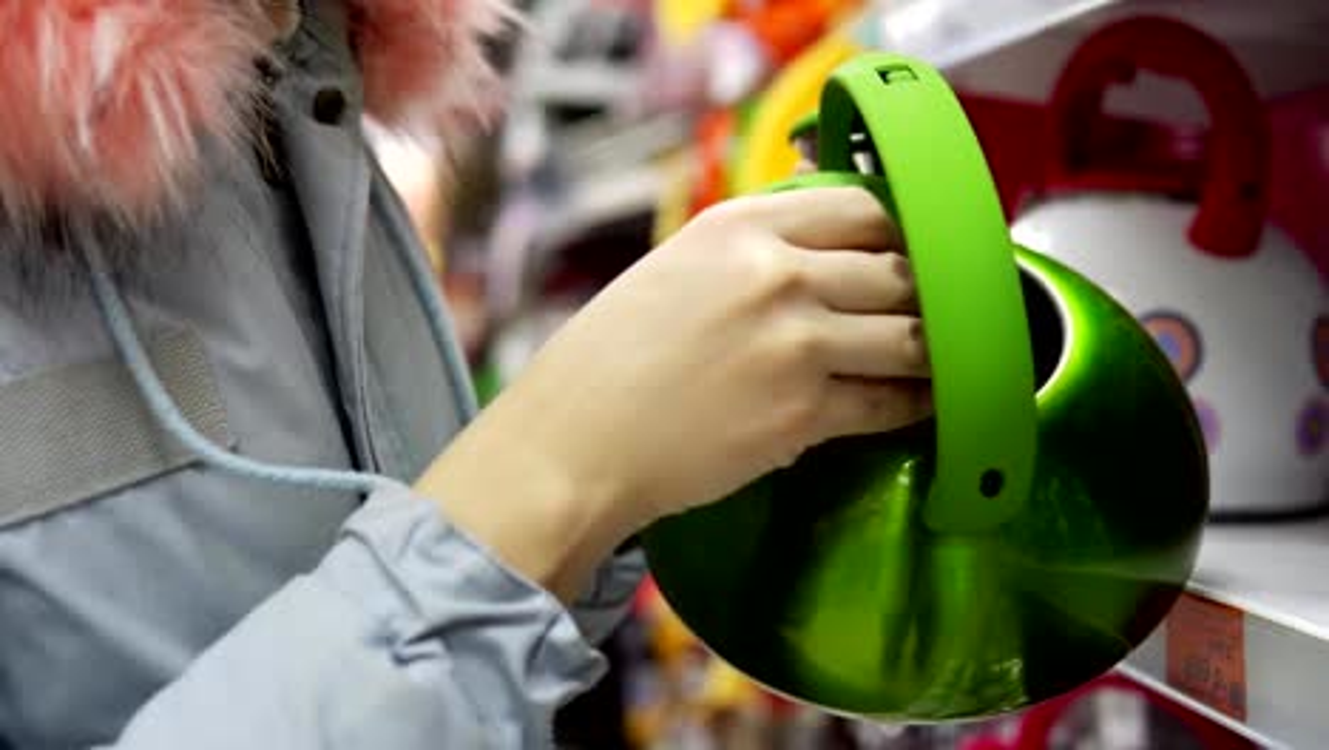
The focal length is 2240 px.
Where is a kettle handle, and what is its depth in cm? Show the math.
Pixel: (947, 276)
Edge pixels: (884, 55), (1009, 515)
Span in the image = √((1009 - 884)² + (515 - 55)²) = 477 px
True span ≈ 15.9 cm
Distance from the camera = focal length × true span / span in the image = 2240 × 15.9 / 477 = 74.7 cm
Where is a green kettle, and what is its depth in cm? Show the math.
Pixel: (966, 487)
Edge pixels: (915, 720), (949, 89)
Span in the image = √((949 - 915)² + (720 - 89)²) = 632 px
True span ≈ 22.7 cm
Distance from the camera = focal length × true span / span in the image = 2240 × 22.7 / 632 = 80.5 cm
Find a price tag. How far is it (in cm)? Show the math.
Pixel: (1208, 654)
Edge pixels: (1188, 595), (1239, 720)
Span in the image = √((1239 - 1188)² + (720 - 595)²) = 135 px
True span ≈ 5.2 cm
Distance from the camera = focal length × true span / span in the image = 2240 × 5.2 / 135 = 86.3 cm
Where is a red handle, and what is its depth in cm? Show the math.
Pixel: (1219, 98)
Edge pixels: (1077, 49), (1265, 203)
Span in the image = √((1265 - 1077)² + (203 - 49)²) = 243 px
True span ≈ 11.3 cm
Distance from the camera = focal length × true span / span in the image = 2240 × 11.3 / 243 = 104.2 cm
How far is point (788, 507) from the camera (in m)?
0.817
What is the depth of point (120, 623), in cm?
82.9
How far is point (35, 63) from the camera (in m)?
0.796
